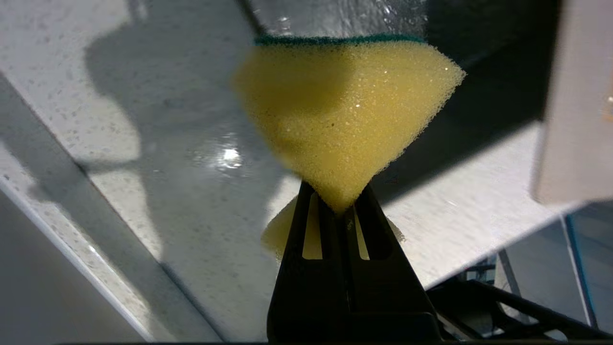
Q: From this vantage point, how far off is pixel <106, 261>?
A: 19.4 cm.
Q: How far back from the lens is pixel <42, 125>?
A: 19.7 cm.
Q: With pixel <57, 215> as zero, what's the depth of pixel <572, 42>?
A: 5.4 cm.
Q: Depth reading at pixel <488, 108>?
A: 26.1 cm.
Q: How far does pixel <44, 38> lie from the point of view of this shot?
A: 18.4 cm.
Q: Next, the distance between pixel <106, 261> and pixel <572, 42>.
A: 36.2 cm.
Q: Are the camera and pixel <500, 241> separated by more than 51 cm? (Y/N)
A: N.
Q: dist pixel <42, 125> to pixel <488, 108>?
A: 32.8 cm.
